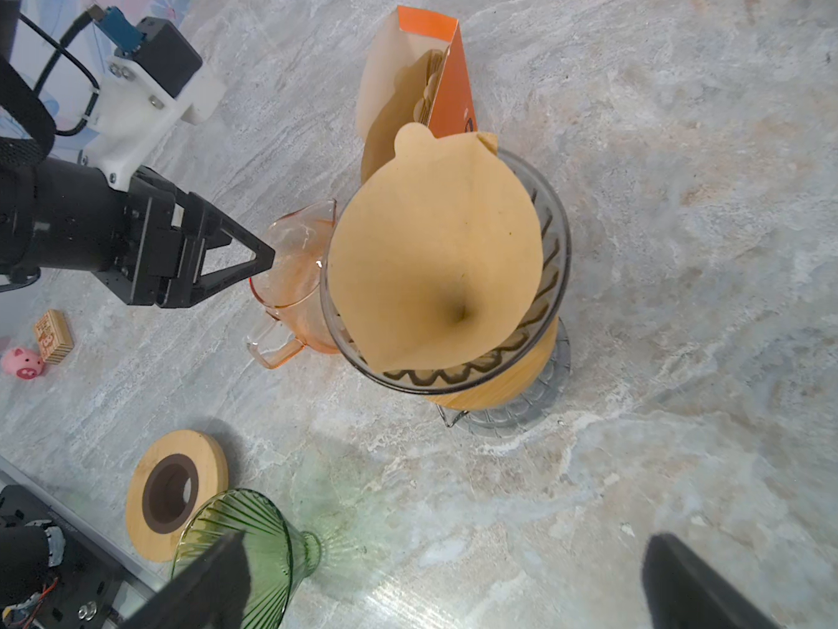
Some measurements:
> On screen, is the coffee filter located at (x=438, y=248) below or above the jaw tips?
above
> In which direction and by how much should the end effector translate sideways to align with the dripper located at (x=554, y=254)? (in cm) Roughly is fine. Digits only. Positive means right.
4
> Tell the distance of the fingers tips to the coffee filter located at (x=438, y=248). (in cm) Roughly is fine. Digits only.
15
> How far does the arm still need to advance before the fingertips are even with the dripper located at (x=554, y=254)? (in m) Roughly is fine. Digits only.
0.10
